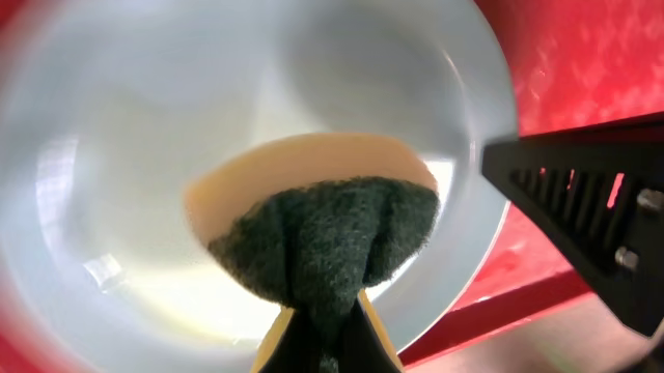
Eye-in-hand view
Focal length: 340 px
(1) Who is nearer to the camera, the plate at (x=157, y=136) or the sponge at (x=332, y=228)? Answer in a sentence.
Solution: The sponge sits closer.
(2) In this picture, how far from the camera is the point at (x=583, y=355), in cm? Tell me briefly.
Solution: Around 29.8 cm.
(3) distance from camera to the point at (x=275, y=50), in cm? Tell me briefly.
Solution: Looks like 10.6 cm.
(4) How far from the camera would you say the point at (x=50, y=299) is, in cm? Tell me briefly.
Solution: Estimated at 11.5 cm.
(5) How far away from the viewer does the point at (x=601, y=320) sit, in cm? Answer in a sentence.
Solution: It's roughly 28.2 cm from the lens.
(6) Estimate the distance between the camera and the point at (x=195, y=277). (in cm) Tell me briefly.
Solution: 12.6 cm from the camera.
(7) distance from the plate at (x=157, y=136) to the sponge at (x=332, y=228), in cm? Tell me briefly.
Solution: Somewhere around 6.7 cm.
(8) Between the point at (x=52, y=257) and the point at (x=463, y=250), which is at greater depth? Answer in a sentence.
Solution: The point at (x=463, y=250) is deeper.
